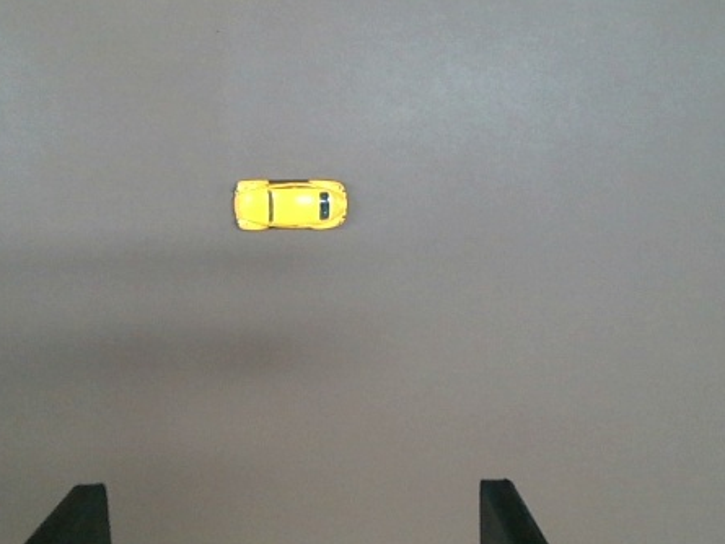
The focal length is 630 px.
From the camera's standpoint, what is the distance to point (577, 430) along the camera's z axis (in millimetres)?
649

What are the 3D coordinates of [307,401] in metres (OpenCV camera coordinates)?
(-0.057, 0.131, 0.640)

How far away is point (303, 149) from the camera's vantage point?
23.44 inches

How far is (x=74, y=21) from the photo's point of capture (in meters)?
0.57

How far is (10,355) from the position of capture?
62.6cm

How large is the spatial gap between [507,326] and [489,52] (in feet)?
0.86

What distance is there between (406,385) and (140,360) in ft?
0.88

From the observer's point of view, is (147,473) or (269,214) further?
(147,473)

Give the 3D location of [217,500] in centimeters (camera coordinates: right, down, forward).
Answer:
(-15.2, 24.0, 65.9)

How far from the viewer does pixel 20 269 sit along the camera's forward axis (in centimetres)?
61.1

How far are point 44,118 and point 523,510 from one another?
59.4 centimetres

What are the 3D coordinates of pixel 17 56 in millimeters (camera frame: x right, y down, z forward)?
(-325, -203, 574)

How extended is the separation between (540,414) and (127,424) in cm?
42.1

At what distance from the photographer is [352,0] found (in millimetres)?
571

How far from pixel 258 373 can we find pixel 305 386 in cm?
4.9

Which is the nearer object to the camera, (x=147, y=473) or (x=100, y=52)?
(x=100, y=52)

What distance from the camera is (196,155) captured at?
1.949ft

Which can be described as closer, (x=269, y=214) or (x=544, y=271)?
(x=269, y=214)

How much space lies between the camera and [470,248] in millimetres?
615

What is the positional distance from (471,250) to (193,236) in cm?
27.1

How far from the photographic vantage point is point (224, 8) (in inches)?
22.43
